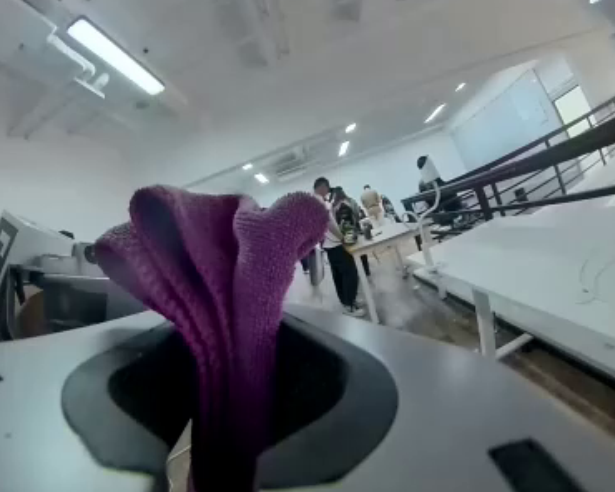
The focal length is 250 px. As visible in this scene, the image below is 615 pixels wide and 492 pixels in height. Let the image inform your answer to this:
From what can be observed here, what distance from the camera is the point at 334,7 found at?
2488mm

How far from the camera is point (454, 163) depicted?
7173 mm

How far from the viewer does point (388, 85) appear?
3108 mm

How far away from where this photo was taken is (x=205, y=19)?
1.824m

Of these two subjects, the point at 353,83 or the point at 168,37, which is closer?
the point at 168,37

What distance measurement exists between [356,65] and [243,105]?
175.8 centimetres

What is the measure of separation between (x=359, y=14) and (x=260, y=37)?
5.158 ft

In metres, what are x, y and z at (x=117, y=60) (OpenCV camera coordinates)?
(-1.567, -1.539, 1.326)

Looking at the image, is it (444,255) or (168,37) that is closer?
(444,255)

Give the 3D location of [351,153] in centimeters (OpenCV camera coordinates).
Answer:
(135.1, -257.7, 704.5)

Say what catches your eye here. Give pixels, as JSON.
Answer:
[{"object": "cloth", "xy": [213, 260]}]

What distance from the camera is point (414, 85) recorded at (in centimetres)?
309.3

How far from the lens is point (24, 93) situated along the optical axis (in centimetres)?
117.3

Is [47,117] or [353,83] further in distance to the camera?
[353,83]

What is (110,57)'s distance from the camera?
1.251 metres

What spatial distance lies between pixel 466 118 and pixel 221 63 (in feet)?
23.177

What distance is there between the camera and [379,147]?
7.042m

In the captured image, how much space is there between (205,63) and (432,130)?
6.976 m
